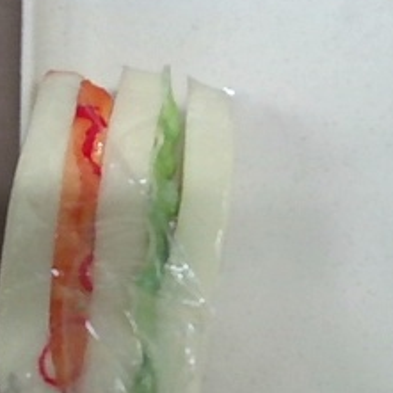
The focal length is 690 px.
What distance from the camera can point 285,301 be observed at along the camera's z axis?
0.701 ft

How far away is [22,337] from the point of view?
12.6cm

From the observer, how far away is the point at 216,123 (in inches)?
6.26

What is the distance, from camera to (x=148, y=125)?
0.151 meters

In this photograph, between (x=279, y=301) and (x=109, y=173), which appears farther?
(x=279, y=301)

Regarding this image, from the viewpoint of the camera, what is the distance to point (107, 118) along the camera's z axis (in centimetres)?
15.1

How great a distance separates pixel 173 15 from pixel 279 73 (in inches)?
1.40

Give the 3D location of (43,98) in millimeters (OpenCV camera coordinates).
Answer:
(-34, -22, 156)

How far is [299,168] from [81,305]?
101mm

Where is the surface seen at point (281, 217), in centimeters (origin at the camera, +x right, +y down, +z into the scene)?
(2.6, 0.7, 21.1)

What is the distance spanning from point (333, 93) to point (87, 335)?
4.58 inches

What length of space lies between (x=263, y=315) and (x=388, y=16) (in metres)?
0.097

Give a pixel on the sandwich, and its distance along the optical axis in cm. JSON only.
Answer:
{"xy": [113, 337], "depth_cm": 12.6}

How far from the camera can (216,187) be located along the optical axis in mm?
147

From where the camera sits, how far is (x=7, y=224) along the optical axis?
13.5 cm

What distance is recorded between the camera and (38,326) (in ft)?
0.414
